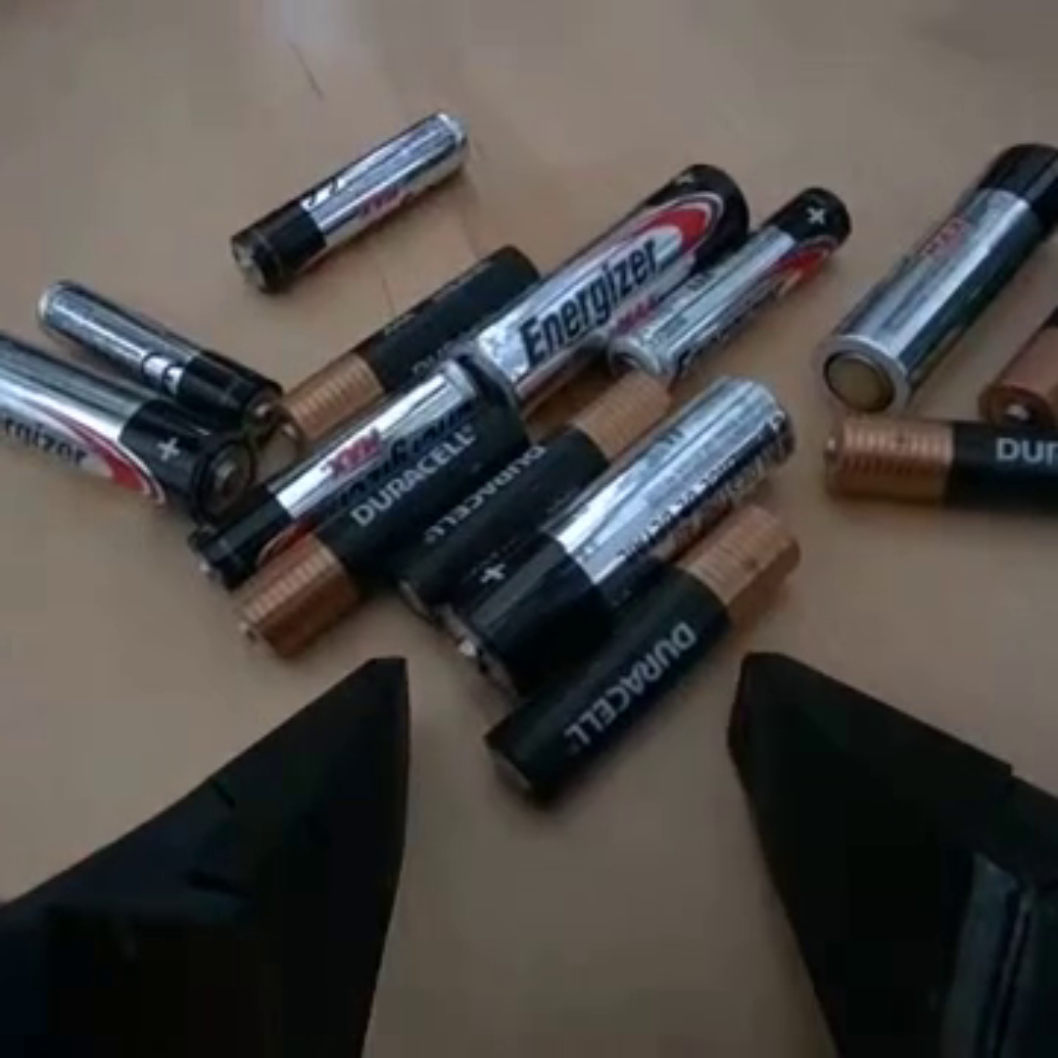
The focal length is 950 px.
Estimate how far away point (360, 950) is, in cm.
8.1
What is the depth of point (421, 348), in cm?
13.0
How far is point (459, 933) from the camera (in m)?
0.097
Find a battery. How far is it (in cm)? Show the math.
Pixel: (886, 351)
Edge pixels: (916, 247), (985, 306)
Size in pixels = sqrt((985 - 916)^2 + (306 - 247)^2) = 91 px
Real size ≈ 1.2 cm
Depth = focal length * real size / size in pixels = 950 * 1.2 / 91 = 12.5 cm
